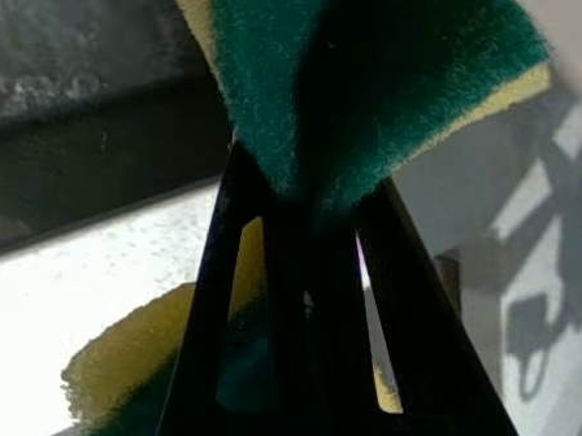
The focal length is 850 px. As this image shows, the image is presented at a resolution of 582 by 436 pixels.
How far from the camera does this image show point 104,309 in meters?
0.420

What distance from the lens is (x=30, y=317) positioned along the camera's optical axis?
1.289 feet

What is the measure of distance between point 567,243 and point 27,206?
1.574ft

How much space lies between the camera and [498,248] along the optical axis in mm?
679

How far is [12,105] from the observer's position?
0.578m

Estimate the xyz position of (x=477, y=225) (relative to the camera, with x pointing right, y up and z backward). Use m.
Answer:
(0.140, -0.005, -0.657)

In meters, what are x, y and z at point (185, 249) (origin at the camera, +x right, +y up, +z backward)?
(-0.057, -0.017, -0.444)

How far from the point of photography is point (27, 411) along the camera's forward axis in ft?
1.316

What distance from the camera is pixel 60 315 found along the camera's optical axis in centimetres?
40.4

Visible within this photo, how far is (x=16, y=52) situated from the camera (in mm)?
576

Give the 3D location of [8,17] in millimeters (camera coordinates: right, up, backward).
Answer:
(-197, 139, -570)

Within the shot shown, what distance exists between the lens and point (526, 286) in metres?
0.717

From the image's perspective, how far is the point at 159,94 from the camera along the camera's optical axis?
647mm
